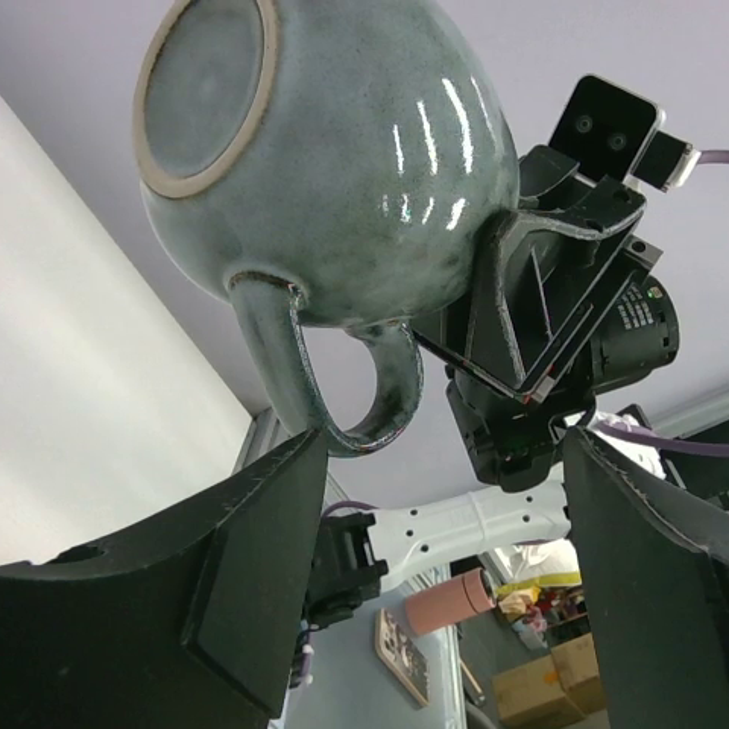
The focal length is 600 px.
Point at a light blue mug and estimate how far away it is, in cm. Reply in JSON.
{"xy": [327, 158], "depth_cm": 12.6}
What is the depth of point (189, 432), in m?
0.624
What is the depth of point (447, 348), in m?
0.226
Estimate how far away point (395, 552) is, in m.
0.540
